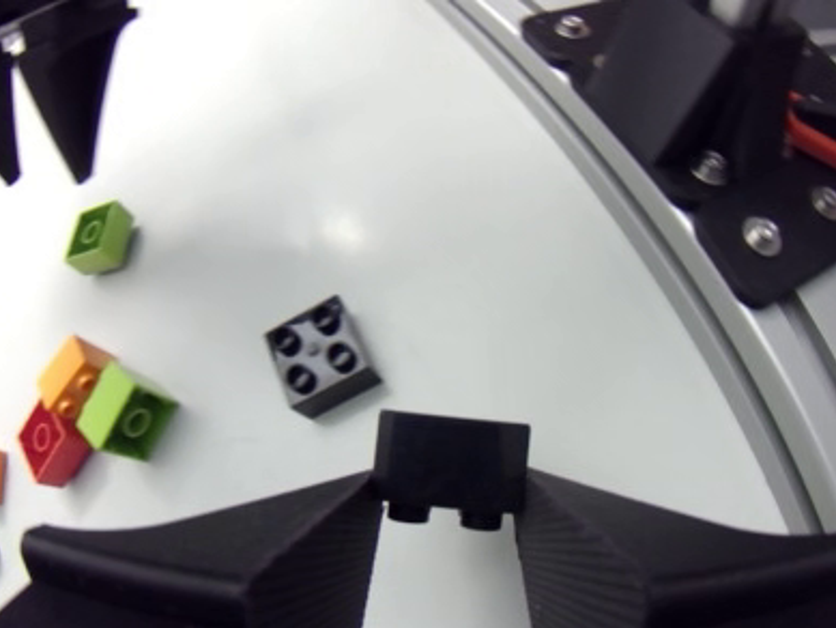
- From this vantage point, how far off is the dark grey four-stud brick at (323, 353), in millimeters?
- 164 mm
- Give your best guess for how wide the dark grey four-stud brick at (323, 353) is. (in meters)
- 0.032 m
